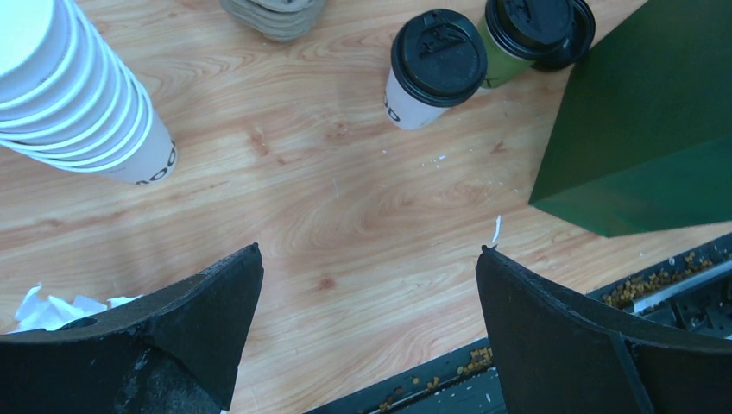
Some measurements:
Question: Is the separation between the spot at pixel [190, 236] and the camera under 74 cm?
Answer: yes

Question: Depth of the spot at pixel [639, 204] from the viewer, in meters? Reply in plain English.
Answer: Along the camera's viewing axis, the spot at pixel [639, 204] is 0.345 m out.

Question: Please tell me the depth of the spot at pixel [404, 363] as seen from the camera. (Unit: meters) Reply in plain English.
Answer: The z-distance from the camera to the spot at pixel [404, 363] is 0.400 m.

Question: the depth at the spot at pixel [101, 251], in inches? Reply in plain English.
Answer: The distance between the lens and the spot at pixel [101, 251] is 14.3 in.

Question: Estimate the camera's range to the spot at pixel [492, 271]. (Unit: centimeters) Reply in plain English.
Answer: Looking through the camera, the spot at pixel [492, 271] is about 13.0 cm away.

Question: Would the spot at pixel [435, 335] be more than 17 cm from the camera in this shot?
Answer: yes

